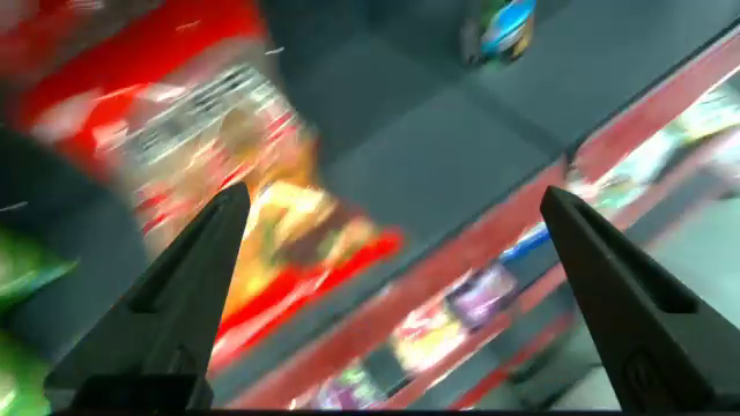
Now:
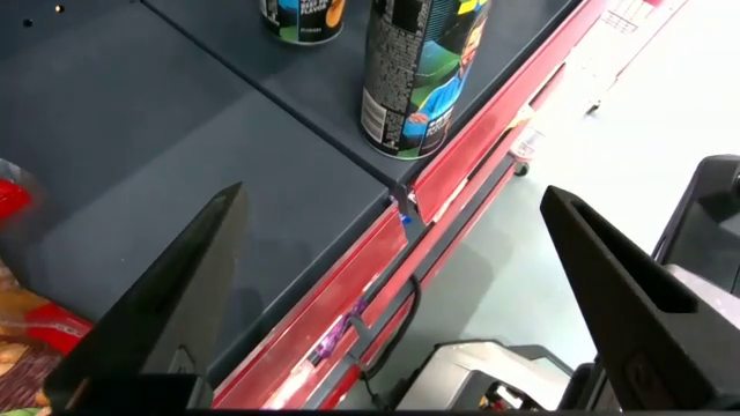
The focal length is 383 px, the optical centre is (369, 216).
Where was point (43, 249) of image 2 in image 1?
[323, 180]
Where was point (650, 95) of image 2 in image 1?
out of view
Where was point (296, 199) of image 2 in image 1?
[484, 161]
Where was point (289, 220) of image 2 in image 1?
[478, 174]
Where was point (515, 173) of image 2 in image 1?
[718, 197]
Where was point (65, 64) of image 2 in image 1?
[334, 73]
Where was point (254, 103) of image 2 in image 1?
[455, 95]
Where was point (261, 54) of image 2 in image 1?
[462, 60]
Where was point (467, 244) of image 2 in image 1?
hidden
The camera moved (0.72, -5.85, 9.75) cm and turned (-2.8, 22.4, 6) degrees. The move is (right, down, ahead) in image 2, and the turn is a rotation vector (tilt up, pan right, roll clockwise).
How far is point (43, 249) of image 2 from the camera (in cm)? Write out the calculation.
Match in image 1: (323, 180)
Lens distortion: small
Without the rotation = (323, 180) rotated by (2.8, -22.4, -6) degrees = (149, 169)
Shift in x = 149 - 43 = 106 px
Pixels from centre = 149 - 369 = -220 px
Depth = (focal length * move right - pixels from centre * move ahead) / shift = (383 * 0.72 - (-220) * 9.75) / 106 = (275.76 - (-2145)) / 106 = 2420.76 / 106 = 22.8 cm
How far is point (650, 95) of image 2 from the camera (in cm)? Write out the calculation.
Match in image 1: out of view, so can't triangulate
Estimated depth ~ 165.3 cm
